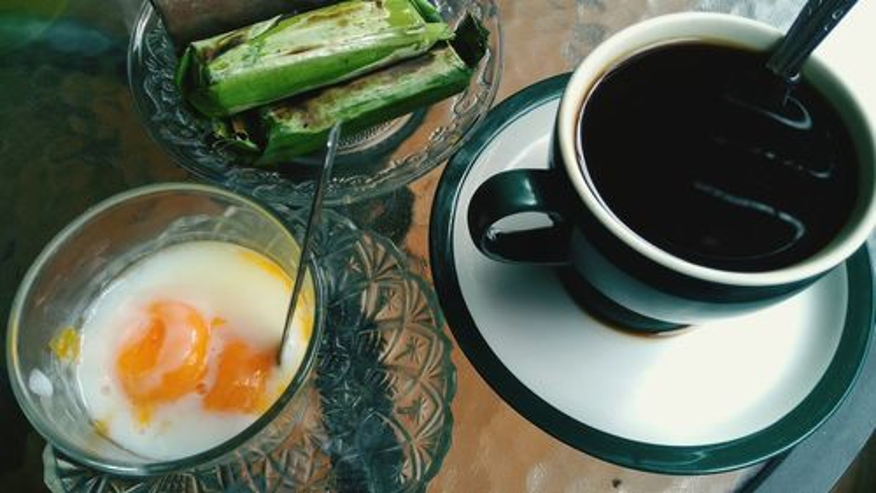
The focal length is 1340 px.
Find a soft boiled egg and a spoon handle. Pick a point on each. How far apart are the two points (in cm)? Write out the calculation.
Soft boiled egg: at (190, 348), depth ≈ 43.3 cm
Spoon handle: at (310, 232), depth ≈ 40.2 cm
Gap in the image plane ≈ 5.6 cm
Depth gap = 43.3 − 40.2 = 3.1 cm
Total distance = √(gap in the image plane² + depth gap²) = √(5.6² + 3.1²) = 6.4 cm
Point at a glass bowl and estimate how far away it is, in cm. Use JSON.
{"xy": [98, 272], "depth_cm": 45.1}
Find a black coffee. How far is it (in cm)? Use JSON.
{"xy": [717, 158], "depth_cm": 40.9}
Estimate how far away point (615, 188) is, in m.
0.404
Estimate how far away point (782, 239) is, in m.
0.398
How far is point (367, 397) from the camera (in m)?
0.445
